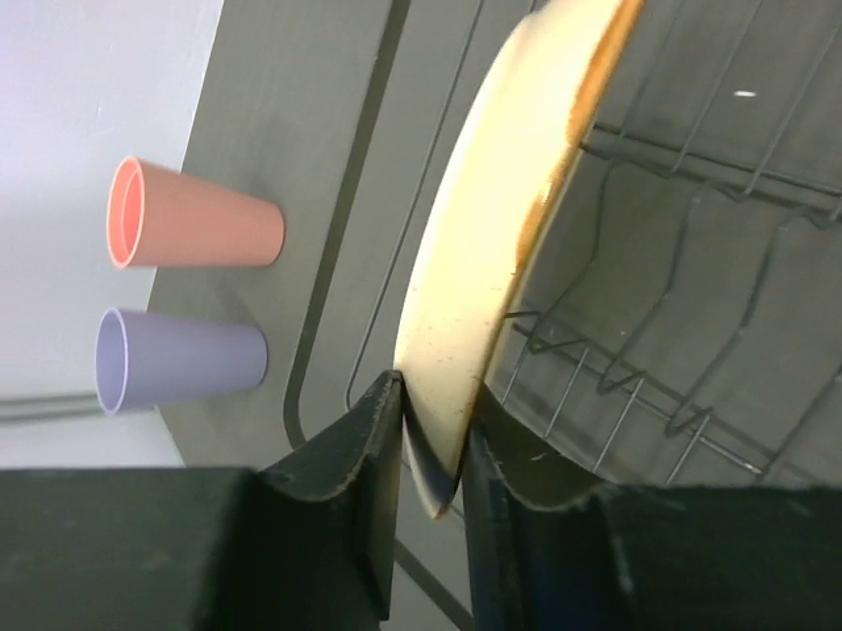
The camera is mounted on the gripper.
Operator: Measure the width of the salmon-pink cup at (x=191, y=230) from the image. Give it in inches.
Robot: 2.8in.
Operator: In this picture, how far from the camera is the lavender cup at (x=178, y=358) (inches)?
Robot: 16.6in.
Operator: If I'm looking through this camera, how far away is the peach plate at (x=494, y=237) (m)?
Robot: 0.099m.
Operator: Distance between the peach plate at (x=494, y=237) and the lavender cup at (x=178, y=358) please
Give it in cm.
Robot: 39.2cm.
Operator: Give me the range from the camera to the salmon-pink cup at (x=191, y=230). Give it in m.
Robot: 0.407m.
